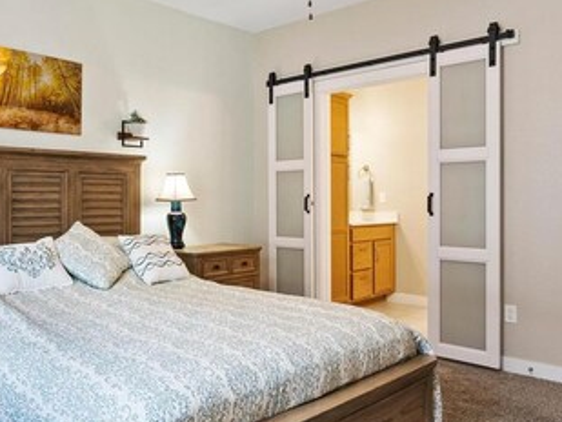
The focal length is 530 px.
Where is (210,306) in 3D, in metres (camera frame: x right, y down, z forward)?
(-0.35, 0.46, 2.55)

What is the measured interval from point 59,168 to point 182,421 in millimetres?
2566

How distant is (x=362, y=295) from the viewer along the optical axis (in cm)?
604

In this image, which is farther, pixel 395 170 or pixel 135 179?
pixel 395 170

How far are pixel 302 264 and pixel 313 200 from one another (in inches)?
23.3

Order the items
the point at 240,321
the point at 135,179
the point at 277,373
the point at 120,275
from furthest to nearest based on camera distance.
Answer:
the point at 135,179 > the point at 120,275 > the point at 240,321 > the point at 277,373

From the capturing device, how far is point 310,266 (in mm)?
4924

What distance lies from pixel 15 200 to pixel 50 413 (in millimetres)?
2160

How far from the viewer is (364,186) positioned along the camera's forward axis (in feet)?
22.1

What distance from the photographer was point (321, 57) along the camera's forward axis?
484 cm

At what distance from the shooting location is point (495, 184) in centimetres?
395

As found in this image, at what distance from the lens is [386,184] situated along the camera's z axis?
677 cm

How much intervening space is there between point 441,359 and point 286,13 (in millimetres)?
3098

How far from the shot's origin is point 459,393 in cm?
347

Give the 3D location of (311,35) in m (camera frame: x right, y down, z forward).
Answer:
(0.24, -1.56, 4.89)

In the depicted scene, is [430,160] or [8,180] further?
[430,160]

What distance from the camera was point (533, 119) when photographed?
3.87 meters

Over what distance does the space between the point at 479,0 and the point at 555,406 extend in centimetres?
269

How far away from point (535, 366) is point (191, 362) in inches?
117

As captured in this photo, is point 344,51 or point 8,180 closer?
point 8,180

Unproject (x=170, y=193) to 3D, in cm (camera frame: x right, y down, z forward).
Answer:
(-89, -14, 414)

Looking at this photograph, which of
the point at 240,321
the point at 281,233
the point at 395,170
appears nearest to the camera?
the point at 240,321

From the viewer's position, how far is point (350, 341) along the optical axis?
2177 millimetres
